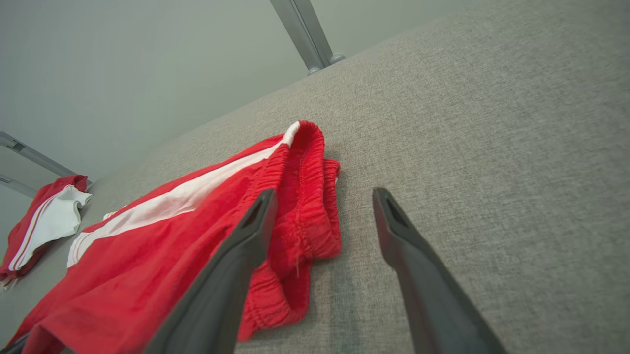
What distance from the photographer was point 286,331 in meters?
0.124

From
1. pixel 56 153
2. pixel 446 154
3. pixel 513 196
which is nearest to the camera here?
pixel 513 196

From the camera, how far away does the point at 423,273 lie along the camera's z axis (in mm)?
67

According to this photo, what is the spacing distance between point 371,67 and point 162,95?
570 millimetres

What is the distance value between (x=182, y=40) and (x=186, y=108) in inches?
6.86

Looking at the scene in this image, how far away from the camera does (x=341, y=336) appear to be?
0.369 ft

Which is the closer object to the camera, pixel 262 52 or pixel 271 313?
pixel 271 313

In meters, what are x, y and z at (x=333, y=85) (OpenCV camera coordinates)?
(0.019, -0.093, 0.248)

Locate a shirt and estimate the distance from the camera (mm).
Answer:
[45,221], 331 mm

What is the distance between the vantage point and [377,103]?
195 mm

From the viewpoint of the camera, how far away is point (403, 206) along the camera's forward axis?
13.4 cm

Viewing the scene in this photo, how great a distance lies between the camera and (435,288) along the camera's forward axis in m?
0.063

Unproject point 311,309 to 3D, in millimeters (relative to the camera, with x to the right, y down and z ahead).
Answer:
(-2, 69, 125)

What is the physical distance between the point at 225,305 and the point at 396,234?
5.5 centimetres

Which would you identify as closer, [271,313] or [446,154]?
[271,313]

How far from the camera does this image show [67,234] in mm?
319

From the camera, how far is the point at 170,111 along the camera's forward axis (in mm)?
630

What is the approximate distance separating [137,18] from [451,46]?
0.577 meters

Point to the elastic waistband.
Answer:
[305, 196]
